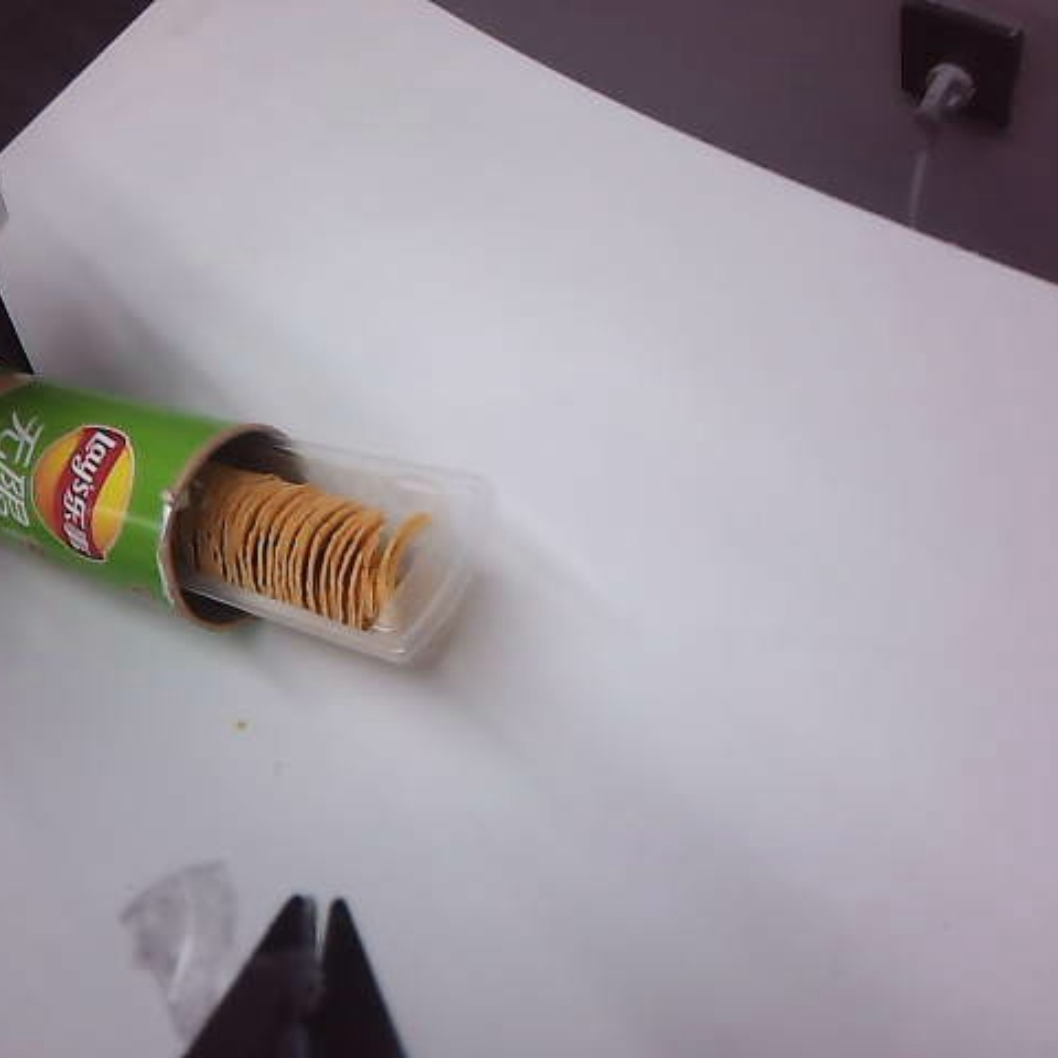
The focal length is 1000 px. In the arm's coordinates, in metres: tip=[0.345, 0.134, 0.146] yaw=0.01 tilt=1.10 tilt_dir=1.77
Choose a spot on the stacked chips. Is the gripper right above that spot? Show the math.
Stacked chips: at (296, 543)
Where the gripper would land: (637, 1037)
Offset right in the image ≈ -0.079 m
Offset up in the image ≈ 0.126 m
Image right, in the arm's axes = (cos(yaw), sin(yaw)) = (cos(0.01), sin(0.01)) = (1.000, 0.010)
Image up, in the arm's axes = (-sin(yaw), cos(yaw)) = (-0.010, 1.000)
Move = offset right × image right + offset up × image up = -0.079 × (1.000, 0.010) + 0.126 × (-0.010, 1.000) = (-0.080, 0.125) m
New position = tip + move = (0.345, 0.134) + (-0.080, 0.125) = (0.265, 0.259) m
Distance to move = √((-0.080)² + 0.125²) = 0.148 m
Lined up (within 0.02 m)? 0.148 ≥ 0.02, so no
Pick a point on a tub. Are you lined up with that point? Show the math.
Tub: at (25, 488)
Where the gripper would land: (637, 1037)
Offset right in the image ≈ -0.171 m
Offset up in the image ≈ 0.154 m
Image right, in the arm's axes = (cos(yaw), sin(yaw)) = (cos(0.01), sin(0.01)) = (1.000, 0.010)
Image up, in the arm's axes = (-sin(yaw), cos(yaw)) = (-0.010, 1.000)
Move = offset right × image right + offset up × image up = -0.171 × (1.000, 0.010) + 0.154 × (-0.010, 1.000) = (-0.173, 0.152) m
New position = tip + move = (0.345, 0.134) + (-0.173, 0.152) = (0.172, 0.286) m
Distance to move = √((-0.173)² + 0.152²) = 0.230 m
Lined up (within 0.02 m)? 0.230 ≥ 0.02, so no
